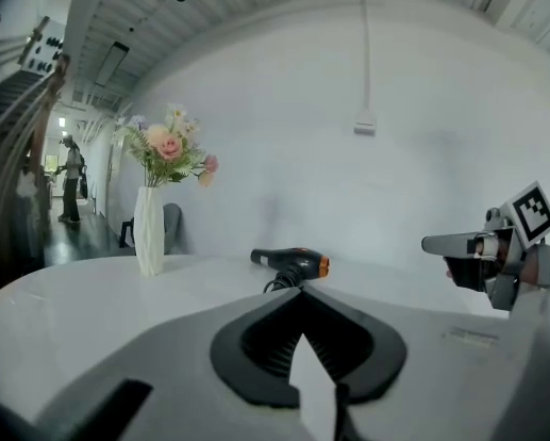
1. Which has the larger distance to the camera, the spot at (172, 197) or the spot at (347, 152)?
spot at (172, 197)
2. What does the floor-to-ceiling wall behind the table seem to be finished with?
smooth white paint
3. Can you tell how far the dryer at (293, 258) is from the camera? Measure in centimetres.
42.1
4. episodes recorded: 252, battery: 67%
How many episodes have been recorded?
252 episodes
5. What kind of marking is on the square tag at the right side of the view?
a black and white blocky marker pattern
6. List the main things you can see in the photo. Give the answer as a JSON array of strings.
["vase", "flowers", "hair dryer", "table", "chair", "person", "robot gripper", "wall"]
